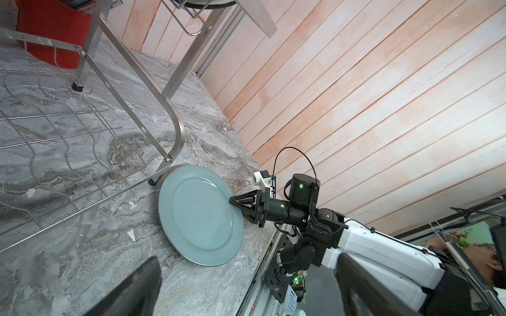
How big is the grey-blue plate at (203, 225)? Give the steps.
Actual size ~ 21.7 cm
Edge pixels: (179, 167), (221, 264)
Apparent size = sqrt((221 - 179)**2 + (264 - 167)**2) = 106 px
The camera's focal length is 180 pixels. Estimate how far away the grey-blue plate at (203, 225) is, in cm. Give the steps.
Distance from the camera = focal length * actual size / apparent size = 180 * 21.7 / 106 = 36.8 cm
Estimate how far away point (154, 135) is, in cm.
43.5
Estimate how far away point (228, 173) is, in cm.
57.1
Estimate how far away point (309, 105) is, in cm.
71.4
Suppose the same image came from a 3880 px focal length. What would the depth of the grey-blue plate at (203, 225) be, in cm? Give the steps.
Distance from the camera = focal length * actual size / apparent size = 3880 * 21.7 / 106 = 794.3 cm
